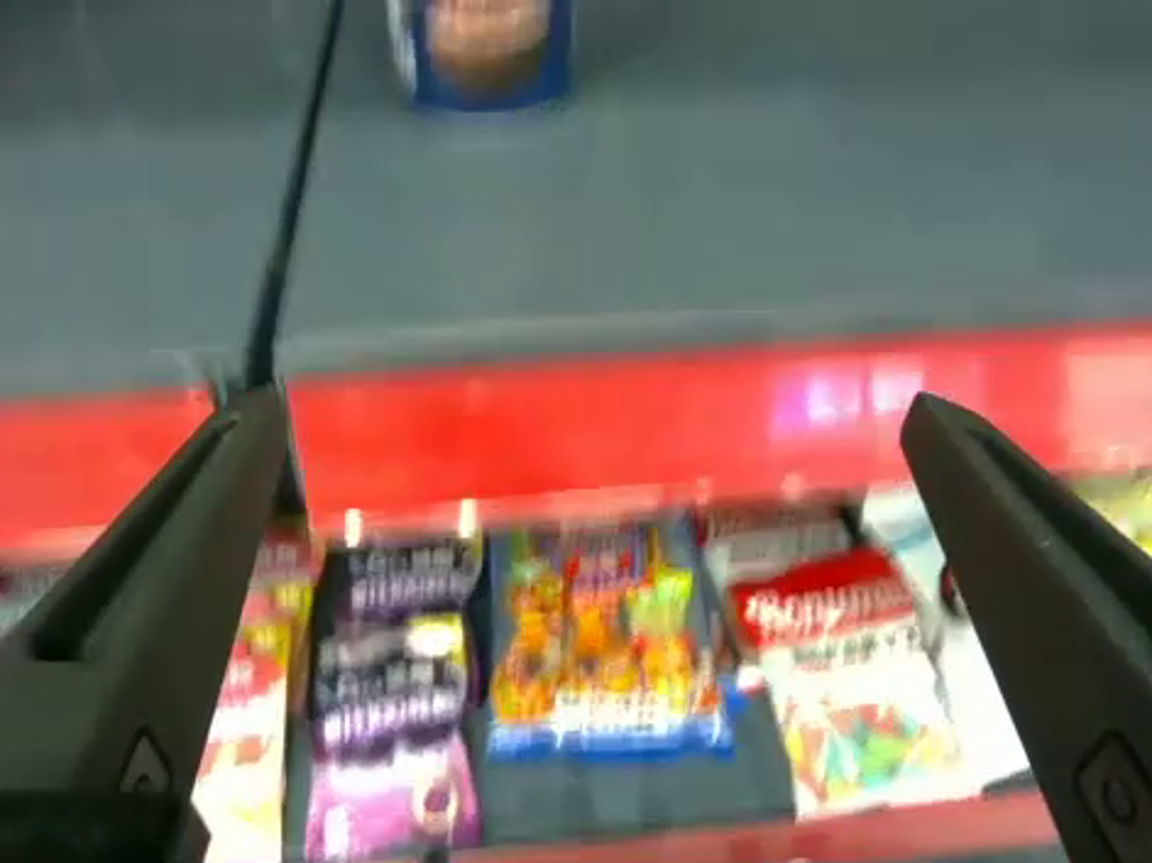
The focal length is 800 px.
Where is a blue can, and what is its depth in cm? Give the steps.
Location: (483, 50)
Edge pixels: (397, 56), (568, 56)
Apparent size = 568 - 397 = 171 px
Physical size ≈ 5.9 cm
Depth = focal length * physical size / apparent size = 800 * 5.9 / 171 = 27.6 cm
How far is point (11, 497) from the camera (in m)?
0.196
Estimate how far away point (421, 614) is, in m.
0.582
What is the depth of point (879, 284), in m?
0.202
